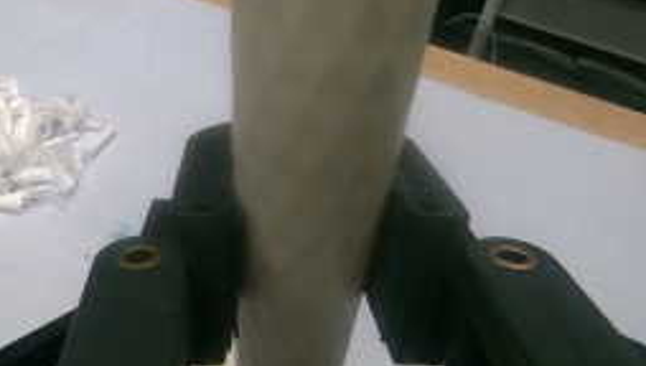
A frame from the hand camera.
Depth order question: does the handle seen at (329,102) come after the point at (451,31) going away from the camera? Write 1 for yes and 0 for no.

0

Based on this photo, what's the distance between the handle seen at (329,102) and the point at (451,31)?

186.0 centimetres

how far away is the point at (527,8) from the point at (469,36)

19.3 centimetres

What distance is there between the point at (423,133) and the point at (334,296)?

32.1 centimetres

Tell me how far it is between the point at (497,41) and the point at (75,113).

158.0 centimetres

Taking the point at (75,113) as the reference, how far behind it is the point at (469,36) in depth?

141.5 centimetres

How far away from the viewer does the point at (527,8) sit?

163.2 centimetres

